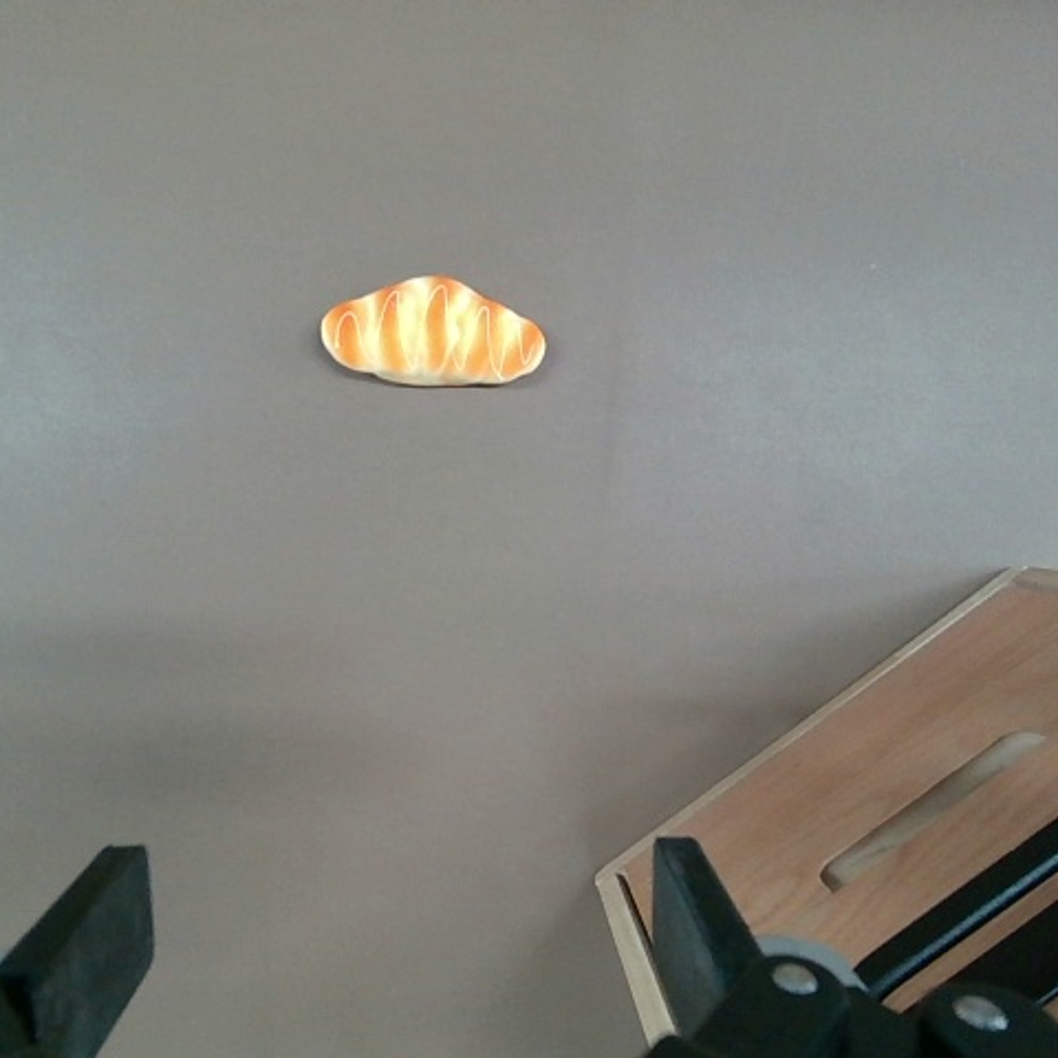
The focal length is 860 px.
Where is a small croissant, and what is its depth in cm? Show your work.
Position in the image: (430, 331)
Opposite edges: (320, 335), (538, 328)
Size in pixels = √((538 - 320)² + (335 - 328)²) = 218 px
Actual size ≈ 12.9 cm
Distance = focal length · actual size / size in pixels = 860 · 12.9 / 218 = 50.9 cm
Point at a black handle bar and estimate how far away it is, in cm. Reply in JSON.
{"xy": [1052, 865], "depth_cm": 29.7}
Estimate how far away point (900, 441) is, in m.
0.530
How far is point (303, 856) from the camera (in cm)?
54.5
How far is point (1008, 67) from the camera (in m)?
0.520
